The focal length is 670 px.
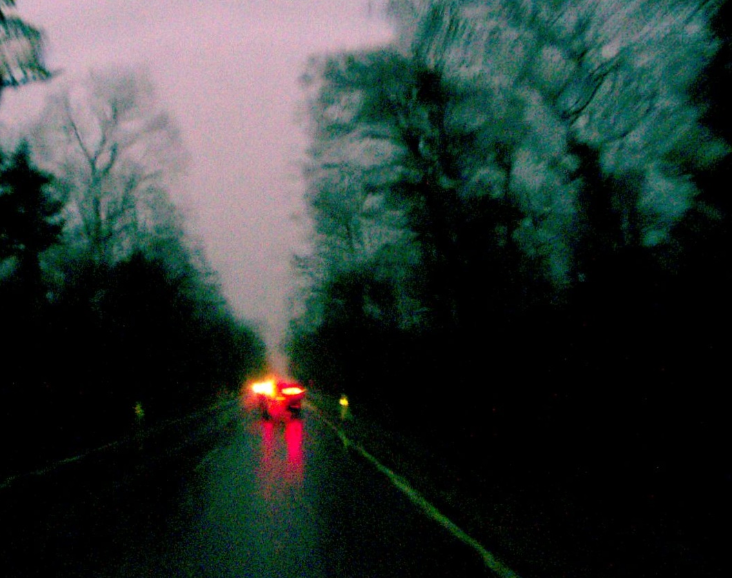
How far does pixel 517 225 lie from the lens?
2527 centimetres

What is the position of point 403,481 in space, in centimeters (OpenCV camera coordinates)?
(59, 284, 992)

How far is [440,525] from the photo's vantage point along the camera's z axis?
23.9 feet

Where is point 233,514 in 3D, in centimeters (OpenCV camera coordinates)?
(-150, 254, 733)

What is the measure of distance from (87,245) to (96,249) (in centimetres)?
60

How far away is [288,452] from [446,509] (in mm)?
21467

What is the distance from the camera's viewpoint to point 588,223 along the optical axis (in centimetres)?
2116

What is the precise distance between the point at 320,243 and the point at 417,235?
16.7 ft

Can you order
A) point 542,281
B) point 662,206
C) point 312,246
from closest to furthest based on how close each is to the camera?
point 662,206
point 542,281
point 312,246

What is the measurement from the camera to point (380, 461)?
12238mm

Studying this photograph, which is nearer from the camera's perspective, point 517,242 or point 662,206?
point 662,206

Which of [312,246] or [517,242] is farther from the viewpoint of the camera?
[312,246]

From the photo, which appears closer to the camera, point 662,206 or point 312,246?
point 662,206

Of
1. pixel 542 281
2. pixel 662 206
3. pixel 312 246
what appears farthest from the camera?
pixel 312 246

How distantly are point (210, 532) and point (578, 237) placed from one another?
1739cm

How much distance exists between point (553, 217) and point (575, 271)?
1755 millimetres

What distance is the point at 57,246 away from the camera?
102 ft

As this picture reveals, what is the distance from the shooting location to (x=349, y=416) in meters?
26.7

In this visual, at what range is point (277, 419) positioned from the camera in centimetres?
2888

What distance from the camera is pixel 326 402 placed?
2679cm

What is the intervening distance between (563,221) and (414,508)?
1484cm

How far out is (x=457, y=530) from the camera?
270 inches

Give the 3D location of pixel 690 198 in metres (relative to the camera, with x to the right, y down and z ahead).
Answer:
(6.50, -1.72, 14.93)
